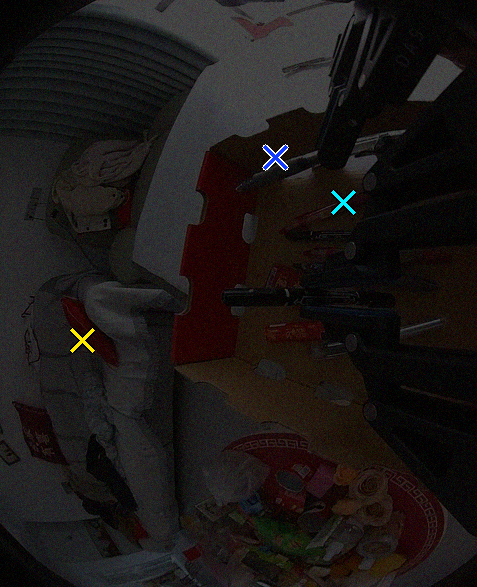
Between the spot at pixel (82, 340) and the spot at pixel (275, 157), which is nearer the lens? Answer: The spot at pixel (275, 157).
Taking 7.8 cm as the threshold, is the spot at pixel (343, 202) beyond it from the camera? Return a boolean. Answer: True
